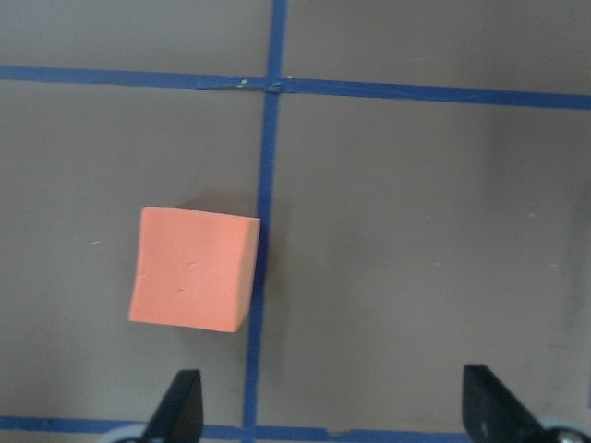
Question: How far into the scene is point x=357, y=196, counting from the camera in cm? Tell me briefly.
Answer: The picture puts point x=357, y=196 at a depth of 29.2 cm.

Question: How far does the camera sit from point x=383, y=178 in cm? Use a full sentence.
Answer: From the viewpoint of this photo, point x=383, y=178 is 29.2 cm away.

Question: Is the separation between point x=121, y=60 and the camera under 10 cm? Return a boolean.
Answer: False

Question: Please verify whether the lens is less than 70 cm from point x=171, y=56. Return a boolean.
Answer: True

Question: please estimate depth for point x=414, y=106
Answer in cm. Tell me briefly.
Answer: The depth of point x=414, y=106 is 29.0 cm.

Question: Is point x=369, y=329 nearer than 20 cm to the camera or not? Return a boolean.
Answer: False

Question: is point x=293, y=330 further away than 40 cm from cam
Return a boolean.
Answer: False

